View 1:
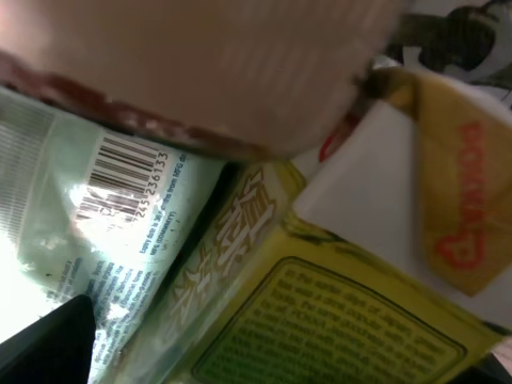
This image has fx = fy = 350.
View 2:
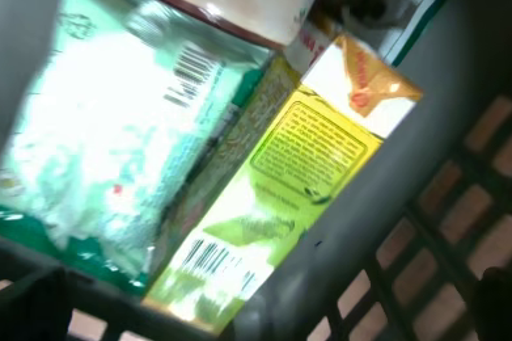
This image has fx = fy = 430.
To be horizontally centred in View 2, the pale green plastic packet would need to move right.
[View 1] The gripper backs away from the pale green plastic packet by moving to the right.
